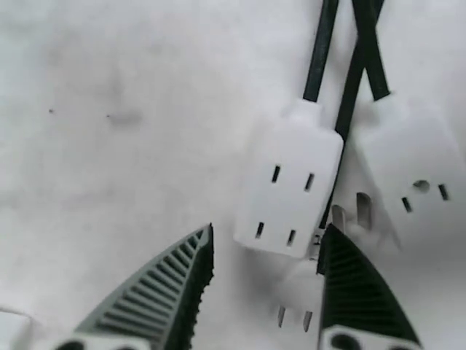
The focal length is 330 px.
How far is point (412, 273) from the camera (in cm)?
14.8
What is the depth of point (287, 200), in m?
0.118
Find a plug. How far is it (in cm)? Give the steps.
Location: (290, 179)
Edge pixels: (264, 250), (318, 106)
Apparent size = √((318 − 264)² + (250 − 106)²) = 154 px
Actual size ≈ 5.7 cm
Distance from the camera = focal length × actual size ÷ apparent size = 330 × 5.7 ÷ 154 = 12.2 cm
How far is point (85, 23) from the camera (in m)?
0.117
